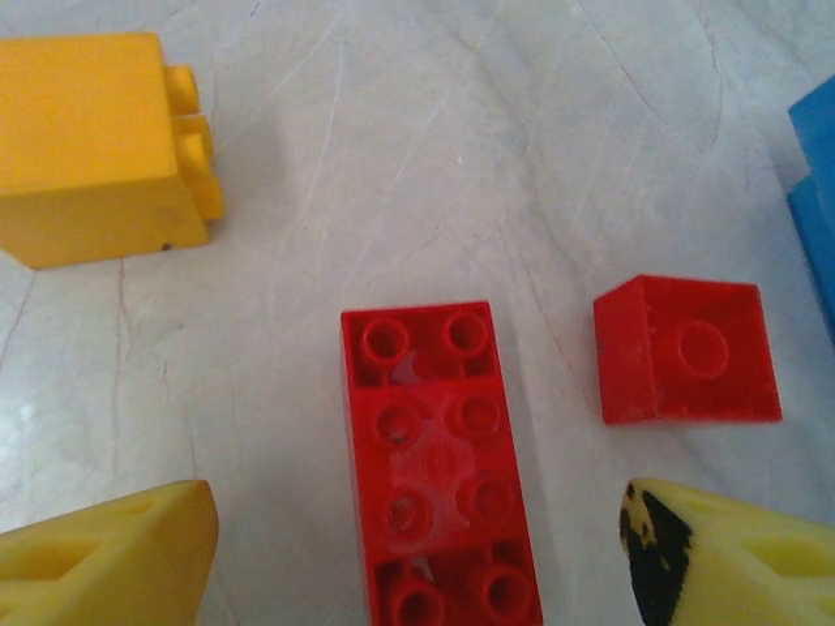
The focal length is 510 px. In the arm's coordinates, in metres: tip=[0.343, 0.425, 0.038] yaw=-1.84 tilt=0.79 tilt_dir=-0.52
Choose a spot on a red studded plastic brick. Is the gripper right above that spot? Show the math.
Red studded plastic brick: pixel (448, 560)
Going straight down, the gripper lands at: (417, 507)
Offset right in the picture: about 0.006 m
Offset up in the picture: about -0.010 m
Picture right, in the arm's axes = (cos(yaw), sin(yaw)) = (cos(-1.84), sin(-1.84)) = (-0.266, -0.964)
Picture up, in the arm's axes = (-sin(yaw), cos(yaw)) = (0.964, -0.266)
Move = offset right * picture right + offset up * picture up = 0.006 * (-0.266, -0.964) + (-0.010) * (0.964, -0.266) = (-0.011, -0.003) m
Goal = tip + move = (0.343, 0.425) + (-0.011, -0.003) = (0.332, 0.422) m
Length of the move = sqrt((-0.011)^2 + (-0.003)^2) = 0.011 m
Lined up (within 0.02 m)? 0.011 < 0.02, so yes
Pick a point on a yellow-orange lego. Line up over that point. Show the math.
Yellow-orange lego: pixel (108, 176)
Going straight down, the gripper lands at: (417, 507)
Offset right in the picture: about -0.057 m
Offset up in the picture: about 0.056 m
Picture right, in the arm's axes = (cos(yaw), sin(yaw)) = (cos(-1.84), sin(-1.84)) = (-0.266, -0.964)
Picture up, in the arm's axes = (-sin(yaw), cos(yaw)) = (0.964, -0.266)
Move = offset right * picture right + offset up * picture up = -0.057 * (-0.266, -0.964) + 0.056 * (0.964, -0.266) = (0.069, 0.040) m
Goal = tip + move = (0.343, 0.425) + (0.069, 0.040) = (0.412, 0.465) m
Length of the move = sqrt(0.069^2 + 0.040^2) = 0.080 m
Already lined up (within 0.02 m)? 0.080 >= 0.02, so no
